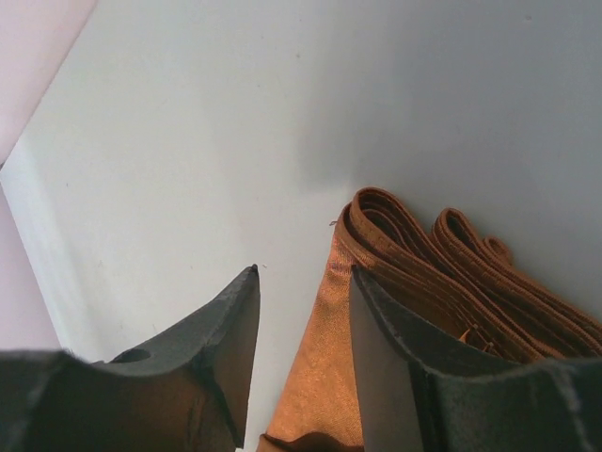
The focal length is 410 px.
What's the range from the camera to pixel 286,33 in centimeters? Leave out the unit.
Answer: 14.8
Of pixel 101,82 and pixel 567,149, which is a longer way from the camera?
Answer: pixel 101,82
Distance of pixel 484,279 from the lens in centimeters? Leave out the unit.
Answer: 10.8
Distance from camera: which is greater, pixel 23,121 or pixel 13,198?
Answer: pixel 13,198
